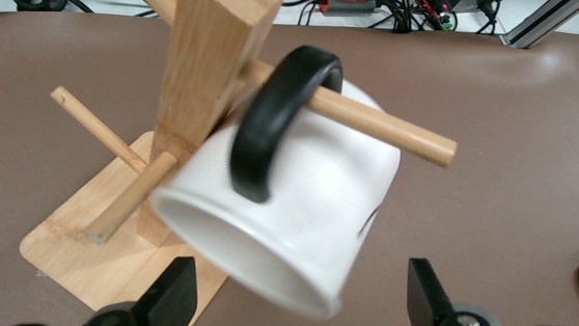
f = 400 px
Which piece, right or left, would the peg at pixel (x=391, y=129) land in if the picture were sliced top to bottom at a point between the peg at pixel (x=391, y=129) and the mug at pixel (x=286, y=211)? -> Right.
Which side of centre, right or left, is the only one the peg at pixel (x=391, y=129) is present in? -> Right.
